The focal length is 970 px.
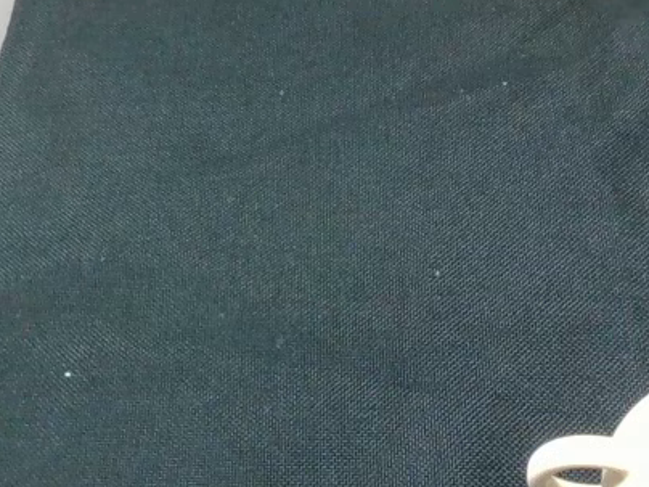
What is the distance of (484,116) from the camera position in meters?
0.448

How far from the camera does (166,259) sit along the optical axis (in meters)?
0.420

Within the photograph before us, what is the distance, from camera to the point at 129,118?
1.532 ft

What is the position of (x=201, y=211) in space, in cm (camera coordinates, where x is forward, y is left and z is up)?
(43.2, 5.5, 1.4)

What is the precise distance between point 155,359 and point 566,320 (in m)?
0.165

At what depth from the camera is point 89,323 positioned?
40.5 cm

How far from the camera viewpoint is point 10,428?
382mm

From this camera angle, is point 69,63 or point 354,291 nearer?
point 354,291

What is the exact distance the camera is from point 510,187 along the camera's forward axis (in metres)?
0.426

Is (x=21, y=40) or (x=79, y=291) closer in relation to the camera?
(x=79, y=291)

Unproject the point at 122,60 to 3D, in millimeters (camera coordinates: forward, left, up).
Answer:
(489, 101, 91)

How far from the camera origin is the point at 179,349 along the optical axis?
0.395 m

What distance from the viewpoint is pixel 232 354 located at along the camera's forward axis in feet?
1.285

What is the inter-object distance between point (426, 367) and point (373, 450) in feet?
0.131

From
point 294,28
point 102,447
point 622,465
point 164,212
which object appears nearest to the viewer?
point 622,465

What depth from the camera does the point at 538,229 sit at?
0.413 m

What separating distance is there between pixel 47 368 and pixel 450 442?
164mm

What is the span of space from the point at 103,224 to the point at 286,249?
0.084 meters

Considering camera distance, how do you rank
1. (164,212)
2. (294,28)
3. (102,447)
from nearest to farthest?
(102,447) < (164,212) < (294,28)

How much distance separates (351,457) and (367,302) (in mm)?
67

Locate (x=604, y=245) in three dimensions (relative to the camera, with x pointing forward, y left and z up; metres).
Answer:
(0.405, -0.115, -0.001)

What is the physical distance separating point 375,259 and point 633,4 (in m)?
0.188

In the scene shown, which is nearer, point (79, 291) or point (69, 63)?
point (79, 291)
